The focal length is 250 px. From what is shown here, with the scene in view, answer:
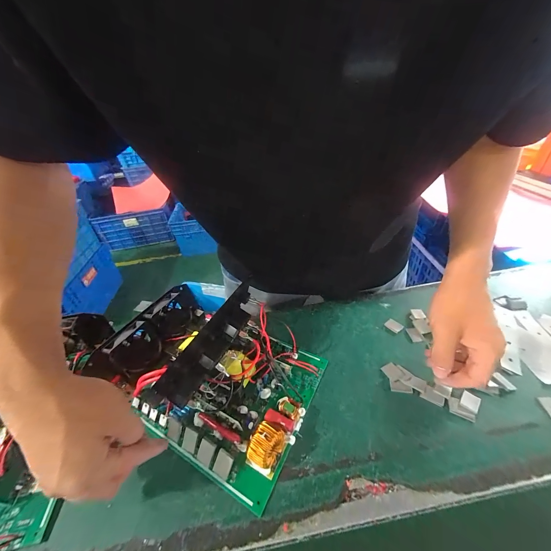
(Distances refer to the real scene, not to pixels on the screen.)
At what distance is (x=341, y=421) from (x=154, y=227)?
2330mm

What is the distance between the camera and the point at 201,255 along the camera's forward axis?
82.70 inches

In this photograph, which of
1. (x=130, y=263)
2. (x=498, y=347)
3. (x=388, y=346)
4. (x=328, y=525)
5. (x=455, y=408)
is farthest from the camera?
(x=130, y=263)

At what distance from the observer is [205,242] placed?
6.945 feet

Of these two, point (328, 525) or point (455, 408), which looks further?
point (455, 408)

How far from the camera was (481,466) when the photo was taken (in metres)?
0.251

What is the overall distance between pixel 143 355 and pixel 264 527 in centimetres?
26.0

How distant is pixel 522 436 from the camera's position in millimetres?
269

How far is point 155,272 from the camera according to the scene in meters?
2.087

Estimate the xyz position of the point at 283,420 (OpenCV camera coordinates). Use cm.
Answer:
(0.9, 16.2, 28.1)

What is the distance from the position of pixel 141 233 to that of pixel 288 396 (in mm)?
2249

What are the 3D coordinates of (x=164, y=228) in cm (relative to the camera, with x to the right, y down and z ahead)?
(-100.6, -42.6, 227.7)

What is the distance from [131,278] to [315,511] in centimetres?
218.0

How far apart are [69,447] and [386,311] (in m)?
0.425

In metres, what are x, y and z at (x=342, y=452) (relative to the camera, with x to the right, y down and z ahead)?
(0.072, 0.192, 0.272)

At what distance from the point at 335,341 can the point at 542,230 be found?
2.512 ft

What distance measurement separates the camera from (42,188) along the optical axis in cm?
24.9

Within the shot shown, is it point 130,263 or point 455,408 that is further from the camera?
point 130,263

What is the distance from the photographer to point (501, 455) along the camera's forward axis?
10.12 inches

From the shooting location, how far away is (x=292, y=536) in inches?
8.88

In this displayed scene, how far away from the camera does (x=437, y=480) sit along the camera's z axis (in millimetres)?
245

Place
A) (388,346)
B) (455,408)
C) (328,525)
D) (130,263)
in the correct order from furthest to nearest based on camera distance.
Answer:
(130,263) > (388,346) > (455,408) > (328,525)

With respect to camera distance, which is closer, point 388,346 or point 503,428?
point 503,428
